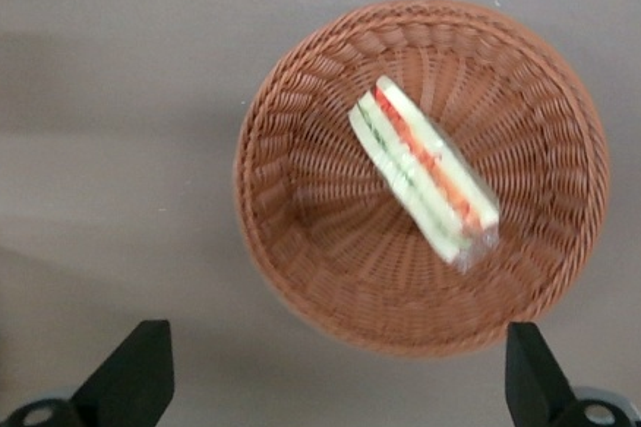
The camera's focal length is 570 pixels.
Prompt: The basket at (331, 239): still ahead of the fingertips after they advance 0.6m in the direction they face?
Response: No.

Prompt: Give me the side offset to the basket, measured from the fingertips. Report lengths in m. Round it.
Response: Roughly 0.03m left for the basket.

